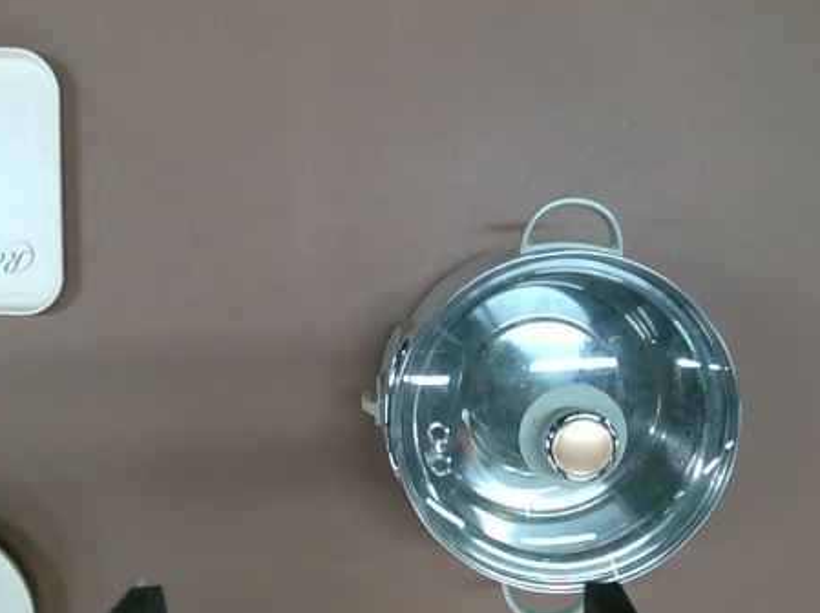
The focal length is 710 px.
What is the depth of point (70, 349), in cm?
61.2
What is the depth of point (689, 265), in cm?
60.7
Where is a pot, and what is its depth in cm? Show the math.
Position in the image: (554, 400)
Endpoints: (429, 531), (690, 299)
Size in pixels = √((690 - 429)² + (531 - 299)²) = 349 px
Real size ≈ 24.1 cm
Distance = focal length · real size / size in pixels = 710 · 24.1 / 349 = 49.0 cm
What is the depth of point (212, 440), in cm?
62.1
